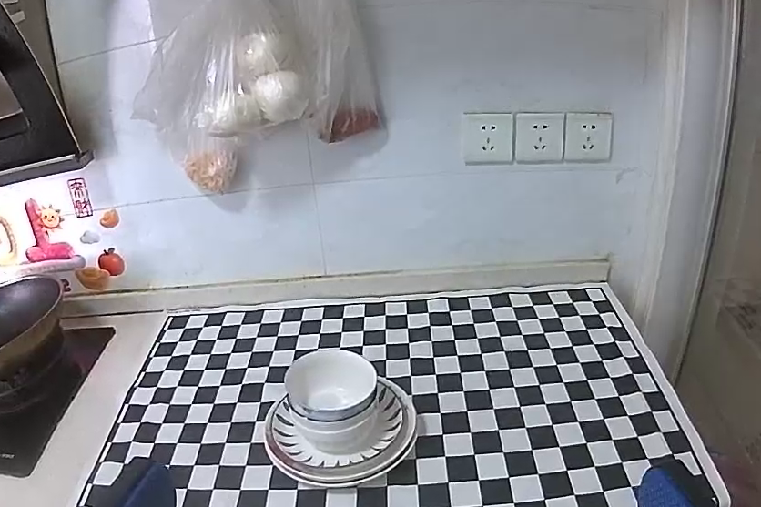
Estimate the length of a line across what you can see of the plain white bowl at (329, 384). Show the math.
True size ~ 10.9 cm
Edge pixels: (285, 386), (377, 386)
Size in pixels = 377 - 285 = 92 px
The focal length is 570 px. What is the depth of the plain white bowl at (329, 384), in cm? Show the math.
Distance from the camera = focal length * true size / size in pixels = 570 * 10.9 / 92 = 67.5 cm
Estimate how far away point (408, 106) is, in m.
0.849
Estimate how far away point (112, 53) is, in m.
0.779
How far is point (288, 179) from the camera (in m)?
0.915
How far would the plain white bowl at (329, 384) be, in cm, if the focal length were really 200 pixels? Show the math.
Distance from the camera = focal length * true size / size in pixels = 200 * 10.9 / 92 = 23.7 cm
